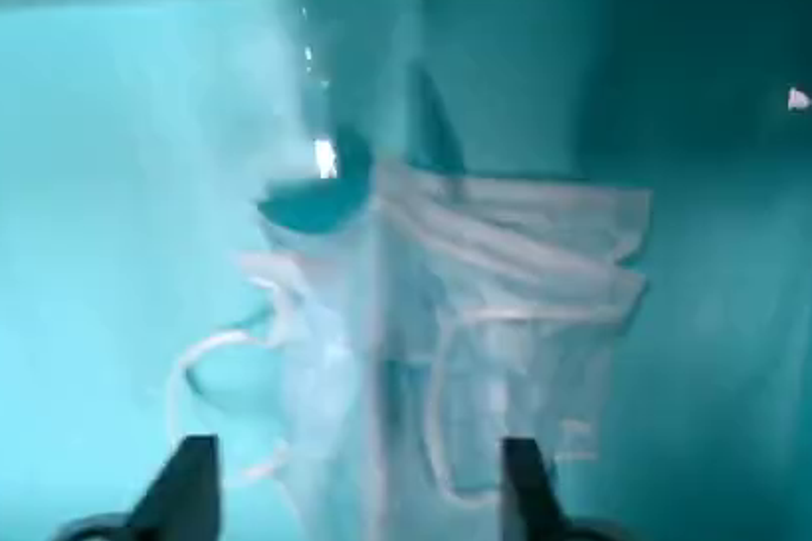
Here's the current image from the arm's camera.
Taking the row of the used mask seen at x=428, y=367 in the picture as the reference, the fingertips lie below it.
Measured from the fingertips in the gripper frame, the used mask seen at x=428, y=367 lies 1 inch to the right, 0 inches up and 2 inches forward.
